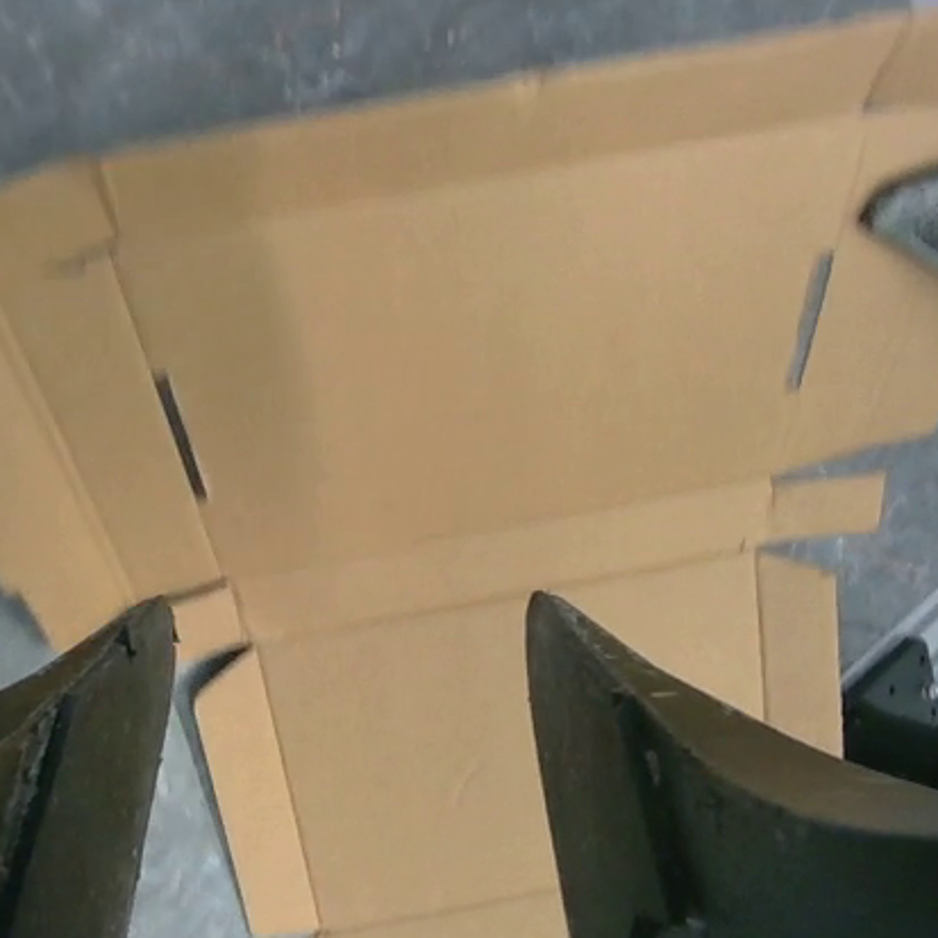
What's the left-right separation from the fingertips to the cardboard at (x=341, y=382) (cm)?
left 0.2

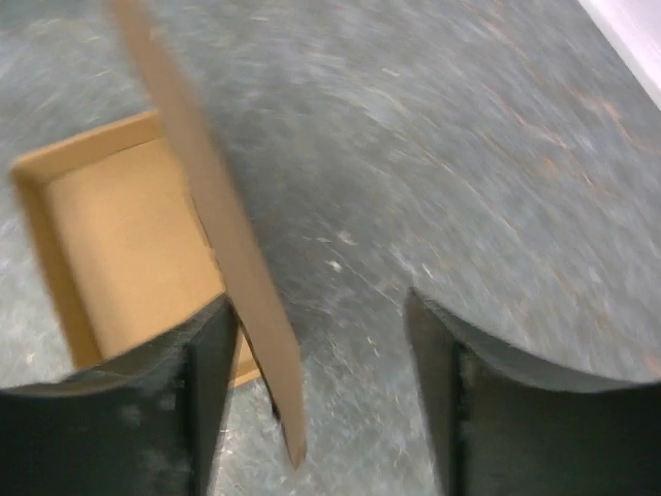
What's the left-right separation from the fingertips to the box at (x=138, y=219) (cm)?
left 14.3

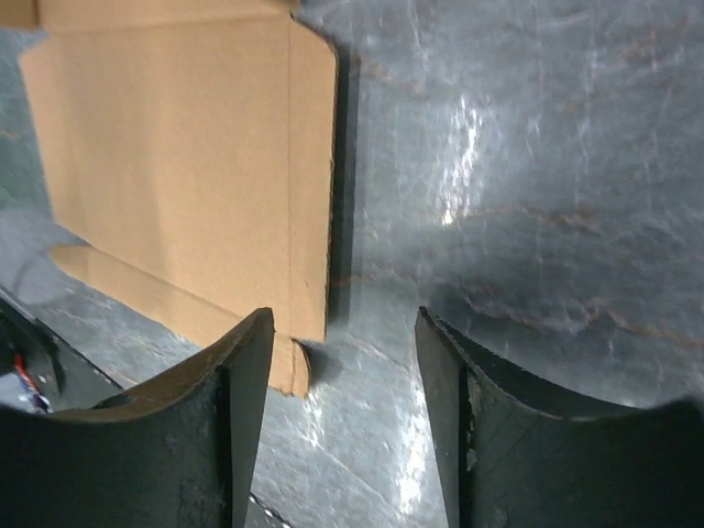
What's the left-right separation from the fingertips to the cardboard at (x=184, y=112) (cm)?
left 7.2

